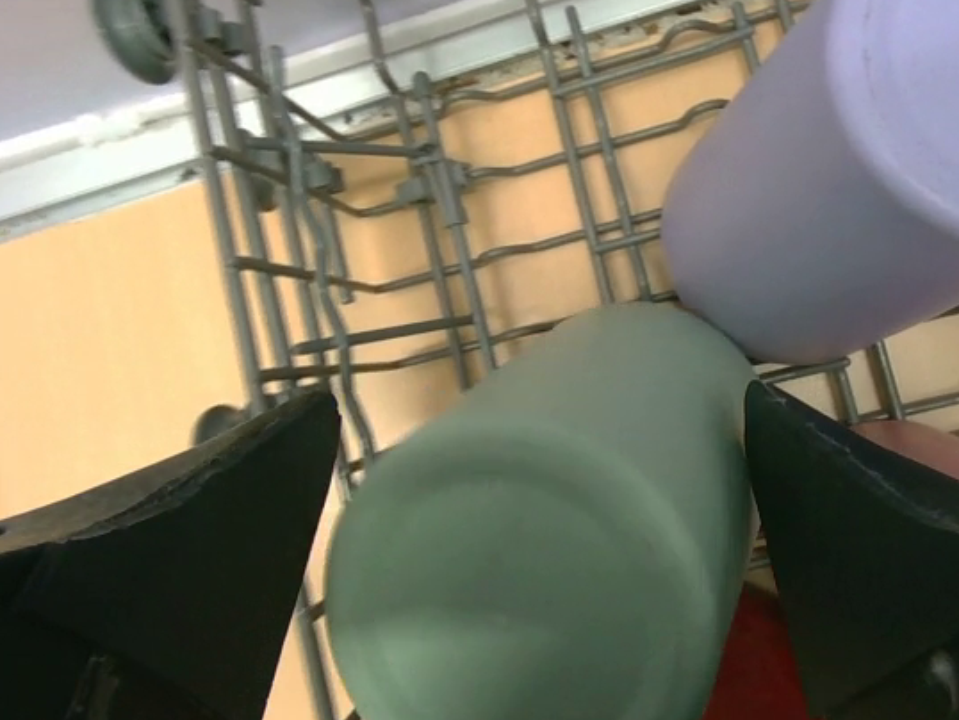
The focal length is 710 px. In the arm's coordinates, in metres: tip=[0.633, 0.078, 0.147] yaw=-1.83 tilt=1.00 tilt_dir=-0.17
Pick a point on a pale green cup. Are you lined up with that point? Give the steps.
Pale green cup: at (542, 540)
Where the gripper would land if lowered vertically: (538, 404)
Gap right in the picture: about 0.009 m
Gap up in the picture: about -0.018 m
Picture right, in the arm's axes = (cos(yaw), sin(yaw)) = (cos(-1.83), sin(-1.83)) = (-0.256, -0.967)
Picture up, in the arm's axes = (-sin(yaw), cos(yaw)) = (0.967, -0.256)
Move = gap right * picture right + gap up * picture up = 0.009 * (-0.256, -0.967) + (-0.018) * (0.967, -0.256) = (-0.020, -0.004) m
Target = tip + move = (0.633, 0.078) + (-0.020, -0.004) = (0.613, 0.074) m
Distance to move = sqrt((-0.020)^2 + (-0.004)^2) = 0.02040 m
Lined up (within 0.02 m)? 0.02040 >= 0.02, so no
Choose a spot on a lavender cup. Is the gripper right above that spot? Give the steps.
Lavender cup: at (899, 113)
Where the gripper would land if lowered vertically: (538, 404)
Gap right in the picture: about 0.063 m
Gap up in the picture: about 0.044 m
Picture right, in the arm's axes = (cos(yaw), sin(yaw)) = (cos(-1.83), sin(-1.83)) = (-0.256, -0.967)
Picture up, in the arm's axes = (-sin(yaw), cos(yaw)) = (0.967, -0.256)
Move = gap right * picture right + gap up * picture up = 0.063 * (-0.256, -0.967) + 0.044 * (0.967, -0.256) = (0.026, -0.072) m
Target = tip + move = (0.633, 0.078) + (0.026, -0.072) = (0.659, 0.006) m
Distance to move = sqrt(0.026^2 + (-0.072)^2) = 0.077 m
Lined up (within 0.02 m)? 0.077 >= 0.02, so no
